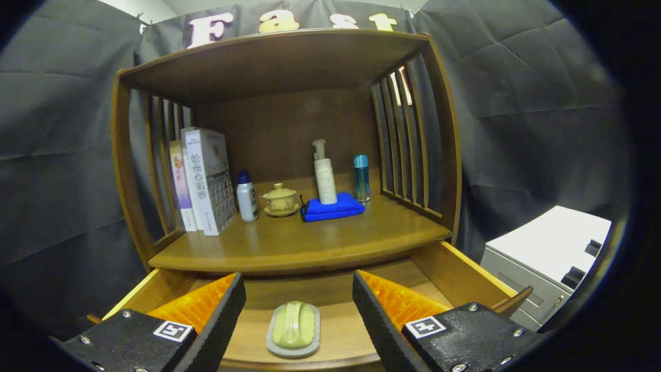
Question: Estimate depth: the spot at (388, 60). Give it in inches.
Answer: Roughly 15.1 in.

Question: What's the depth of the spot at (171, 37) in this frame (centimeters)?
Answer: 81.6 cm, roughly.

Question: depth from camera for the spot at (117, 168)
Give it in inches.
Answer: 9.2 in.

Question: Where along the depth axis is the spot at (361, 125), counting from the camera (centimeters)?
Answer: About 64.5 cm from the camera.

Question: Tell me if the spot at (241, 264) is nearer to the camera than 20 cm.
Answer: No

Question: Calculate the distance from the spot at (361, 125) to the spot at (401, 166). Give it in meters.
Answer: It's about 0.209 m.

